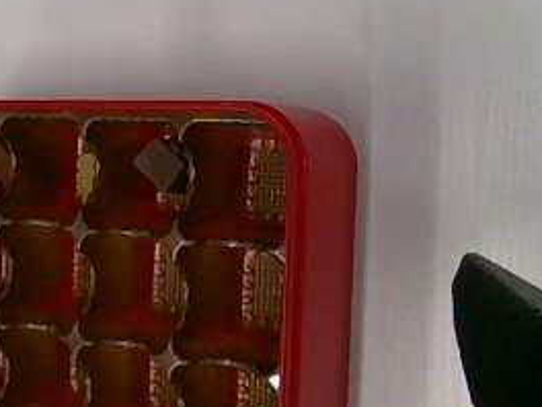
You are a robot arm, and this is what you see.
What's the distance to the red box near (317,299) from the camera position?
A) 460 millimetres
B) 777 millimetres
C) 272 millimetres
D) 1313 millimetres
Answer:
C) 272 millimetres
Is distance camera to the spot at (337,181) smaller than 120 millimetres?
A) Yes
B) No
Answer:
B) No
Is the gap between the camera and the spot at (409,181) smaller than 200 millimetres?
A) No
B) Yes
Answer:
A) No
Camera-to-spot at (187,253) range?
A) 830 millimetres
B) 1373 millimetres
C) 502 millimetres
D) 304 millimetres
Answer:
D) 304 millimetres
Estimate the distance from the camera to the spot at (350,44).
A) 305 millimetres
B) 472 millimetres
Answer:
A) 305 millimetres
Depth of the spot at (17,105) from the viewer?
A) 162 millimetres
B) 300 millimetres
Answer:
B) 300 millimetres
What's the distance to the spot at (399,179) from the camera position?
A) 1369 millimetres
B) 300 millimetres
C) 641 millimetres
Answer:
B) 300 millimetres
